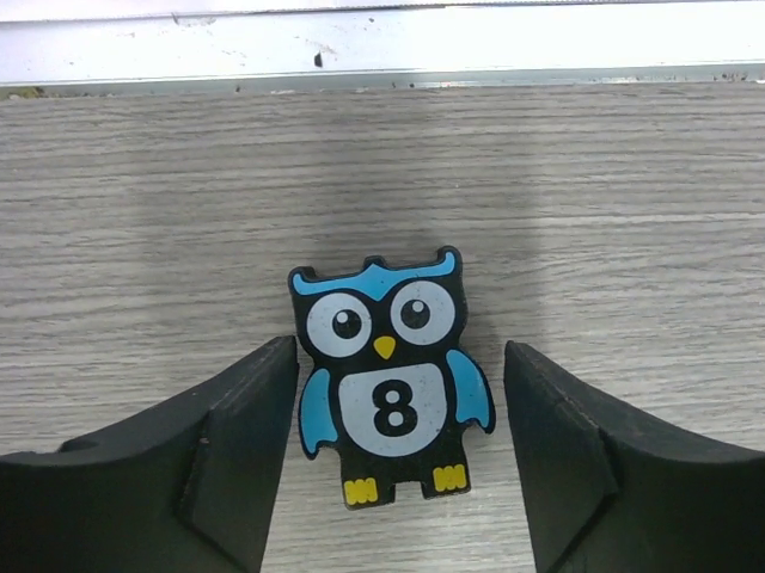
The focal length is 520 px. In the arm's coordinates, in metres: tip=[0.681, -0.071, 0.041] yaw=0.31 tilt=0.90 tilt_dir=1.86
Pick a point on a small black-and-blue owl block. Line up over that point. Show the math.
Small black-and-blue owl block: pixel (395, 394)
Spot straight below the gripper: (398, 351)
Gap right in the picture ~ -0.001 m
Gap up in the picture ~ -0.010 m
Picture right, in the arm's axes = (cos(yaw), sin(yaw)) = (cos(0.31), sin(0.31)) = (0.952, 0.305)
Picture up, in the arm's axes = (-sin(yaw), cos(yaw)) = (-0.305, 0.952)
Move = gap right * picture right + gap up * picture up = -0.001 * (0.952, 0.305) + (-0.010) * (-0.305, 0.952) = (0.002, -0.010) m
New position = tip + move = (0.681, -0.071) + (0.002, -0.010) = (0.683, -0.081) m
Distance to move = sqrt(0.002**2 + (-0.010)**2) = 0.010 m
Lined up before the move (within 0.02 m)? 0.010 < 0.02, so yes
